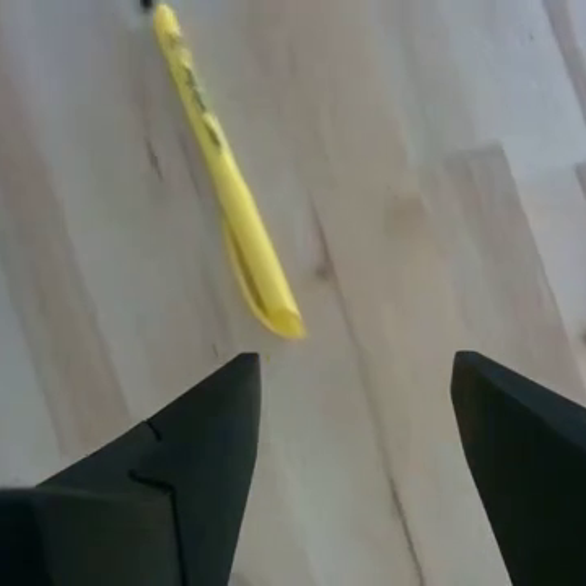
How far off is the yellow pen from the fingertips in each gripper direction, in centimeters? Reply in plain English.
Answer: 3.6 cm left, 0.0 cm up and 9.2 cm forward in the gripper frame.
